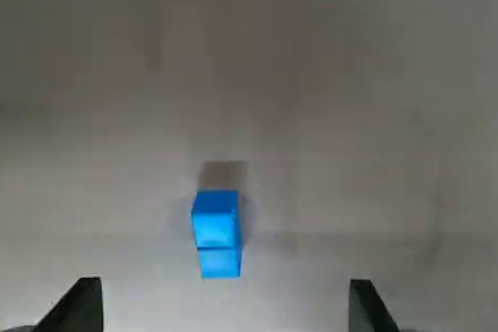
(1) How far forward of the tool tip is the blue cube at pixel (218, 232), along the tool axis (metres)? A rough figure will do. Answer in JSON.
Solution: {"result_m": 0.03}
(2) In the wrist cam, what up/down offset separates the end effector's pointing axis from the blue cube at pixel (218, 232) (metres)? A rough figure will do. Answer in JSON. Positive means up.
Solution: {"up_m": 0.01}
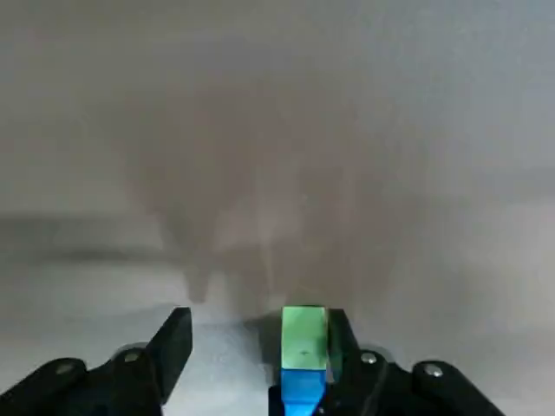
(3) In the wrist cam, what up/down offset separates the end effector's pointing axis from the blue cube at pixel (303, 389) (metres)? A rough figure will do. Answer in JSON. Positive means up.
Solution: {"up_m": -0.03}
